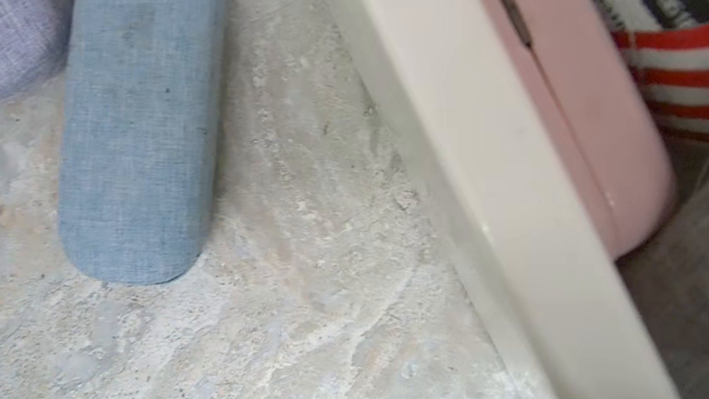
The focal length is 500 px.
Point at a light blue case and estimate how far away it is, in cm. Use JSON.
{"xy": [146, 45], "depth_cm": 20.8}
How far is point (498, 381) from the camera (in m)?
0.238
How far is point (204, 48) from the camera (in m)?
0.211
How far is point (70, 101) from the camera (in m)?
0.213
